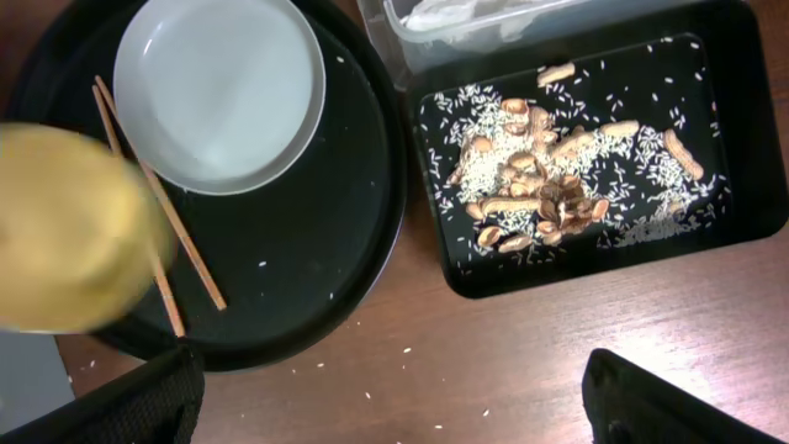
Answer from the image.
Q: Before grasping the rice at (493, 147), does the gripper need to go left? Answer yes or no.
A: no
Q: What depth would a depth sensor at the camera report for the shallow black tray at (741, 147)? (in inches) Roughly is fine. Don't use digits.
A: thirteen inches
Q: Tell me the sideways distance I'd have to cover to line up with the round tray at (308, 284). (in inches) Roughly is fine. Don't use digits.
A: three inches left
